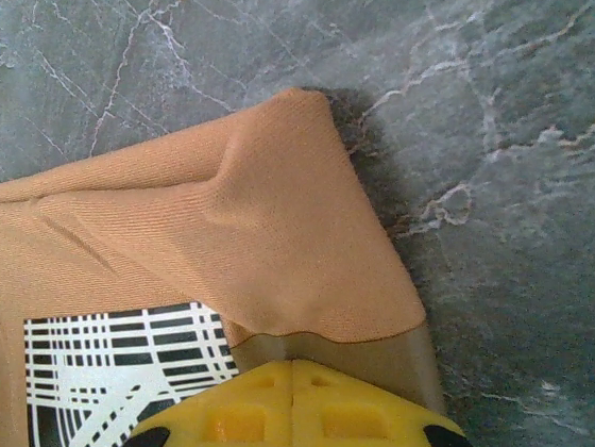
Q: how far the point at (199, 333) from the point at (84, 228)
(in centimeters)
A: Roughly 3.7 centimeters
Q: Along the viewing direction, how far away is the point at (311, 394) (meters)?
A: Roughly 0.073 meters
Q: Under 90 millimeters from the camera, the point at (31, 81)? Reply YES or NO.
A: NO
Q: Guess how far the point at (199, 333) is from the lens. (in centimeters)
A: Roughly 9.3 centimeters
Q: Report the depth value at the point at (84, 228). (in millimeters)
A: Roughly 97 millimeters
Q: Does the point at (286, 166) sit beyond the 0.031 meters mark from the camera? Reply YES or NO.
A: YES
